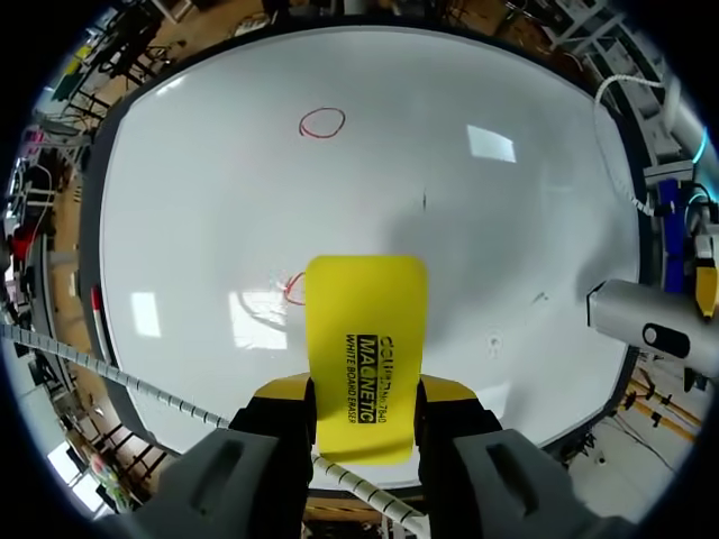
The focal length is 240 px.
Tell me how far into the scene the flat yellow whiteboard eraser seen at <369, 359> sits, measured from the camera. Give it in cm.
Approximately 8.7 cm.

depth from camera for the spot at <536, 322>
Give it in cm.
Approximately 19.8 cm.

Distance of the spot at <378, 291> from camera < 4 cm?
No.

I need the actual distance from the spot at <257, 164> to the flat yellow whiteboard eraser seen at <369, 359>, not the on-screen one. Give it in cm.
Approximately 18.9 cm.

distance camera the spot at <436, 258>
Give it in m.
Approximately 0.190 m.

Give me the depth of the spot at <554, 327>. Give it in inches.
Approximately 7.8 in.

